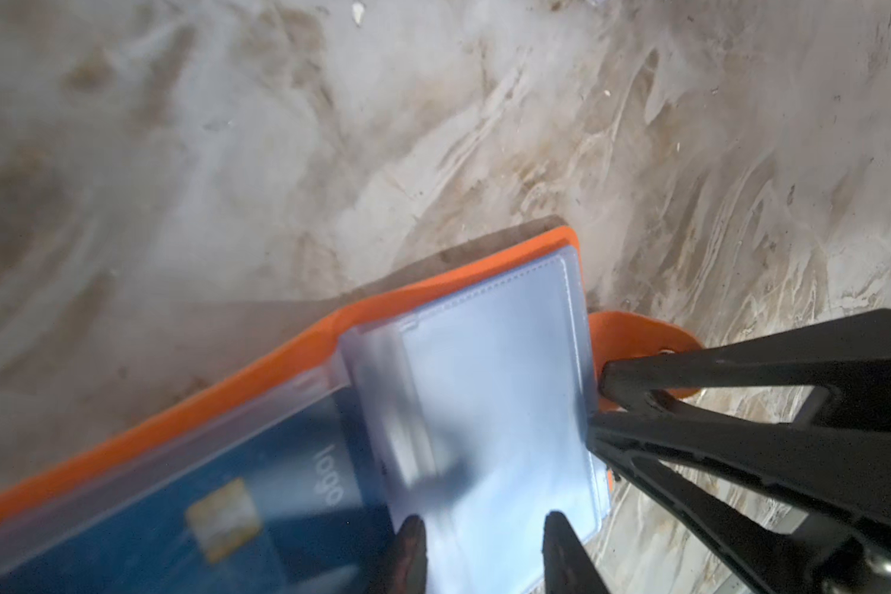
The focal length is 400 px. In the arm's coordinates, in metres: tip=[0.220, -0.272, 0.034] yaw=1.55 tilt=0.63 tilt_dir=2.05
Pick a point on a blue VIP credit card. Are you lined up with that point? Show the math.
Blue VIP credit card: pixel (236, 557)
Going straight down, the gripper lands at: (455, 514)
Gap right in the image ~ -0.048 m
Gap up in the image ~ 0.009 m, after correcting for the viewing angle (in raw pixels, the point is below the landing spot)
Image right, in the arm's axes = (cos(yaw), sin(yaw)) = (cos(1.55), sin(1.55)) = (0.021, 1.000)
Image up, in the arm's axes = (-sin(yaw), cos(yaw)) = (-1.000, 0.021)
Move = gap right * image right + gap up * image up = -0.048 * (0.021, 1.000) + 0.009 * (-1.000, 0.021) = (-0.010, -0.048) m
New position = tip + move = (0.220, -0.272) + (-0.010, -0.048) = (0.210, -0.320) m
Length of the move = sqrt((-0.010)**2 + (-0.048)**2) = 0.049 m
Lined up (within 0.02 m)? 0.049 >= 0.02, so no
